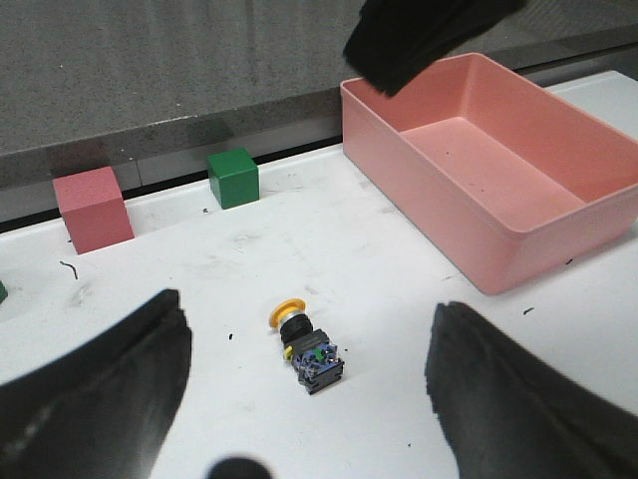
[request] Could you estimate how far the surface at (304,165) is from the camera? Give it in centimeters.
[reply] Maybe 65.7 centimeters.
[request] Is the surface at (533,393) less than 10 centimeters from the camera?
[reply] Yes.
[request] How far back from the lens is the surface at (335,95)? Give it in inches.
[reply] Its depth is about 25.0 inches.
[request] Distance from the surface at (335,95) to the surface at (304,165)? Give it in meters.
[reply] The distance is about 0.099 meters.
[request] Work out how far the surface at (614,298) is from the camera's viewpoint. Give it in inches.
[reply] Depth: 19.8 inches.
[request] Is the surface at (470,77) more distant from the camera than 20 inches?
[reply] Yes.
